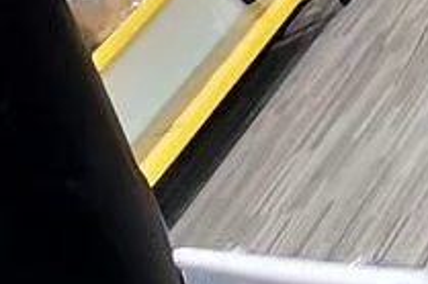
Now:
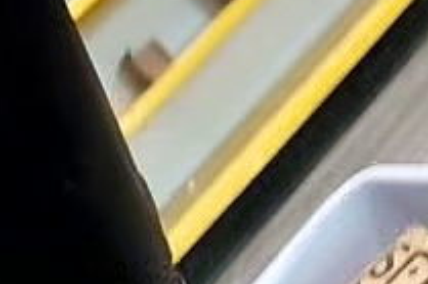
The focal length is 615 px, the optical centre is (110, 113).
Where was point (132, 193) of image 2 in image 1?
on the gripper
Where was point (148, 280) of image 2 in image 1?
on the gripper
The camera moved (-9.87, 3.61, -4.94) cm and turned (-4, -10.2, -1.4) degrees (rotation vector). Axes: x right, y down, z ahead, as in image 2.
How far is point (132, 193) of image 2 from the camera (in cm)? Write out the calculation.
Match in image 1: it moves with the camera, so can't triangulate
Depth by eye ≈ 7.0 cm
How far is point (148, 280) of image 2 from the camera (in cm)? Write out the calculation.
Match in image 1: it moves with the camera, so can't triangulate
Depth by eye ≈ 7.2 cm
